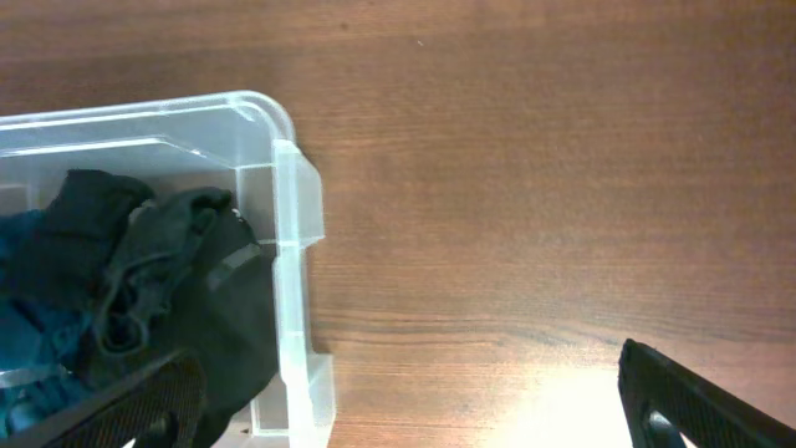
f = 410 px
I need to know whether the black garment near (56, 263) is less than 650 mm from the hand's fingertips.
Yes
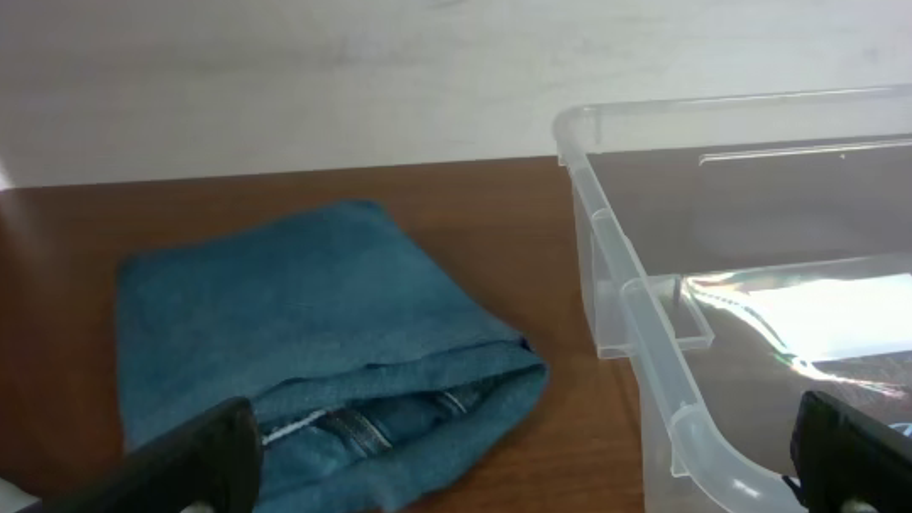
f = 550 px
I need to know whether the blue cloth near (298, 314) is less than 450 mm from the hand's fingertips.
Yes
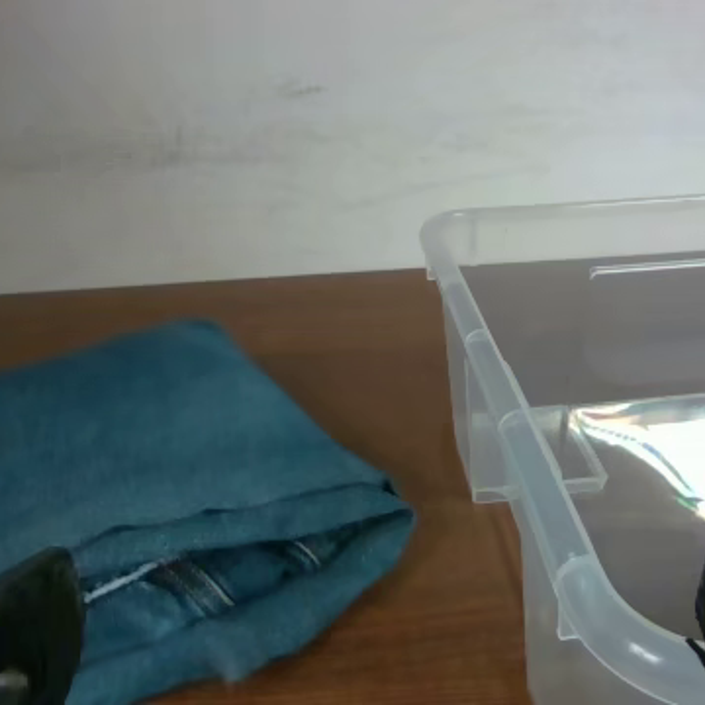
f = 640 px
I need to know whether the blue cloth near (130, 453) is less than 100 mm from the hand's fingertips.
No
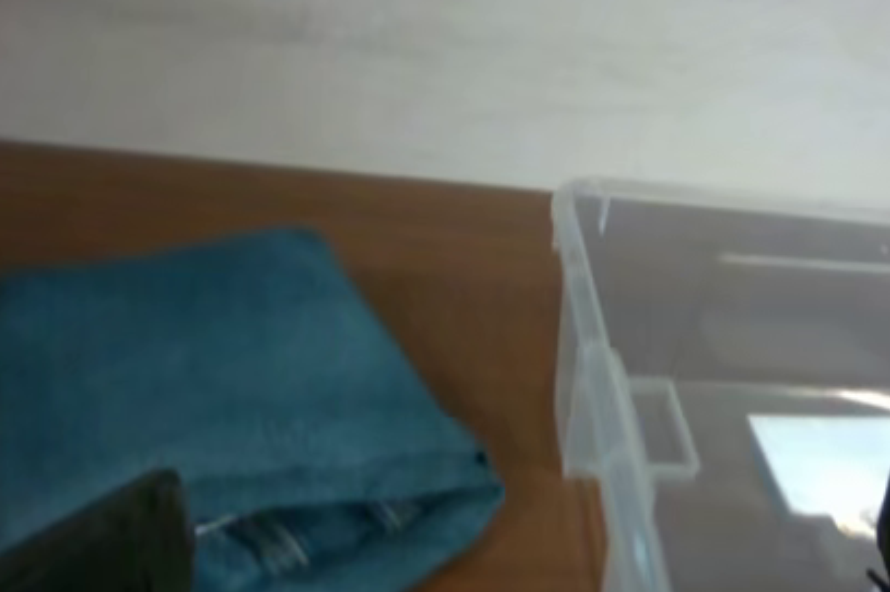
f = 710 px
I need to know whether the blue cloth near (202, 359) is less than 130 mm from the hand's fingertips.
No
